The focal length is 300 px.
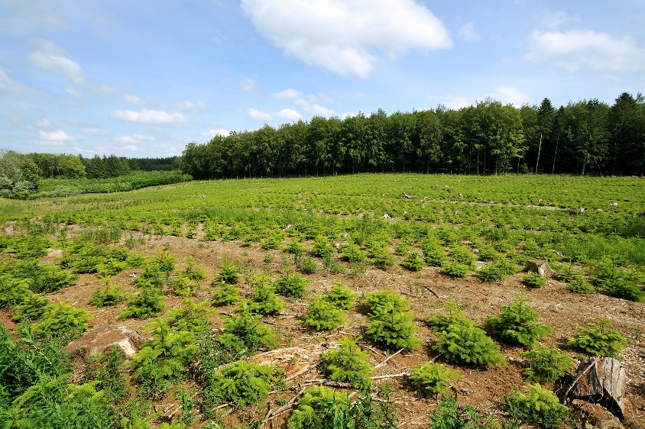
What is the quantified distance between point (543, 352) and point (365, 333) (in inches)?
136

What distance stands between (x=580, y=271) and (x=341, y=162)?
68333mm

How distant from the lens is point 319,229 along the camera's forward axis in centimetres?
1716

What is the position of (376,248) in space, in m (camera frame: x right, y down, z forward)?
(2.31, 1.46, 12.73)

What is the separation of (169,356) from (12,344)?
2.36 m

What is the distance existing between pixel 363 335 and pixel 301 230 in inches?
431

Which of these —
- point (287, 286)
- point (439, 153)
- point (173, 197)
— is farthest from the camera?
point (439, 153)

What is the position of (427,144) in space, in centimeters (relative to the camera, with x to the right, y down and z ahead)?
(2397, -1595, 6775)

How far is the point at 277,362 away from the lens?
586 cm

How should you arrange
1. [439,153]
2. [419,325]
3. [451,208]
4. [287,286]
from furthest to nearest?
[439,153]
[451,208]
[287,286]
[419,325]

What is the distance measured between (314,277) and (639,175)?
6974 centimetres

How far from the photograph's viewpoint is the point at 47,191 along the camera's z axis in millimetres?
51750

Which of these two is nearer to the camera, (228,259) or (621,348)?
(621,348)

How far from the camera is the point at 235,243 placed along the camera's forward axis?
16078 mm

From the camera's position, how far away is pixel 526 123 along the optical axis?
67.2 meters

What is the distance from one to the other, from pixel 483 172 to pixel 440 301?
6365 cm

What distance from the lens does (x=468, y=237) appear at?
1559 cm

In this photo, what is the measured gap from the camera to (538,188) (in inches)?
1443

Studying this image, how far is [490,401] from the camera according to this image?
487 cm

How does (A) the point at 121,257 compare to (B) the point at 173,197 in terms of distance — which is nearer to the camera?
(A) the point at 121,257

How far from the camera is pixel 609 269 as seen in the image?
9.16m

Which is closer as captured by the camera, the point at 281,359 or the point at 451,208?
the point at 281,359

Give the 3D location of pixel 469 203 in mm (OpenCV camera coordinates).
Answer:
(13646, -1028, 27547)
